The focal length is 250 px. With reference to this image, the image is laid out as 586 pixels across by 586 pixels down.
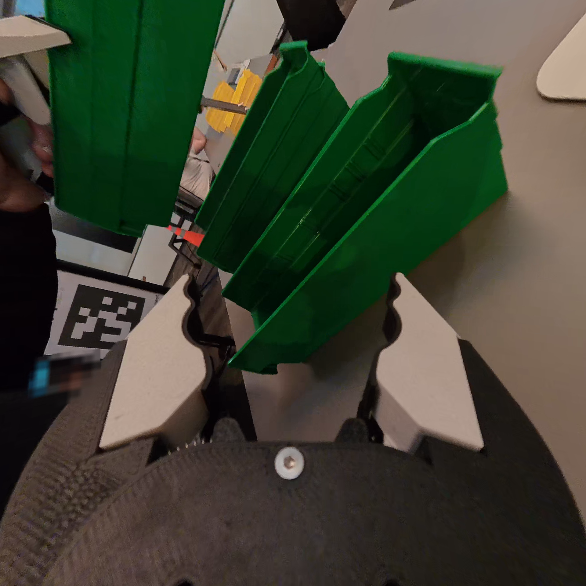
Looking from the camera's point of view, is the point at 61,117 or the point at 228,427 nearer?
the point at 228,427

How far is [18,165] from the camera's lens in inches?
9.56

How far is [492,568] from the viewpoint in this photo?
1.49 inches

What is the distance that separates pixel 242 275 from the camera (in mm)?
297

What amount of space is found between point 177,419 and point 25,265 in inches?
13.64

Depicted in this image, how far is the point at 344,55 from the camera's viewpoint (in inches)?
17.60

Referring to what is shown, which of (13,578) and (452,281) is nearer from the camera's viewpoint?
(13,578)

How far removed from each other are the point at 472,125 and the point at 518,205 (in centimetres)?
9.0

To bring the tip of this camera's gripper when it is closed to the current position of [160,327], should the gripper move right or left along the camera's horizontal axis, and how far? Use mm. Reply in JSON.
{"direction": "left", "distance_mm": 48}

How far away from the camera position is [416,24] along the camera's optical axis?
32.2cm

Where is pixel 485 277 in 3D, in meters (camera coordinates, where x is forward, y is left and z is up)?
(0.187, -0.146, 0.011)

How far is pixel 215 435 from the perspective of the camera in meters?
0.057

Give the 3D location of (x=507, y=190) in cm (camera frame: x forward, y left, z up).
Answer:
(18.9, -16.5, 7.9)

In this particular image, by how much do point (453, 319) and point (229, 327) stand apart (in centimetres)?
253.7

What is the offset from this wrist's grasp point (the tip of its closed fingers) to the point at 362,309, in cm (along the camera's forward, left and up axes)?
(10.4, -7.2, -3.2)

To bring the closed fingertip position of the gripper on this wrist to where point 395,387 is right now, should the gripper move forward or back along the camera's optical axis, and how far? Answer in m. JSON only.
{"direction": "back", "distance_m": 0.084}

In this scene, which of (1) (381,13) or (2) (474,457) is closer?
(2) (474,457)

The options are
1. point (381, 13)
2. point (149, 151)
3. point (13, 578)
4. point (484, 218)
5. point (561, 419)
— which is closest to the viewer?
point (13, 578)

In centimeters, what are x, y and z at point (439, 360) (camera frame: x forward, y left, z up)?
(7.7, -4.6, -2.1)

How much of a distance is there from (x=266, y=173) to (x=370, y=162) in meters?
0.147

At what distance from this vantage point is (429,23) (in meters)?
0.304

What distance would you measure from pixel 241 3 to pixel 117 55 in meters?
5.310

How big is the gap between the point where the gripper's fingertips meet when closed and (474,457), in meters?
0.118

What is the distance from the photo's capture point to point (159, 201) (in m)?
0.273

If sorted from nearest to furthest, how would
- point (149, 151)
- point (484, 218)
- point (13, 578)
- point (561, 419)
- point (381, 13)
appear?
point (13, 578) → point (561, 419) → point (484, 218) → point (149, 151) → point (381, 13)

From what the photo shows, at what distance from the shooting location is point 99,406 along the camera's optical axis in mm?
63

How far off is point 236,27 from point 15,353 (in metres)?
5.351
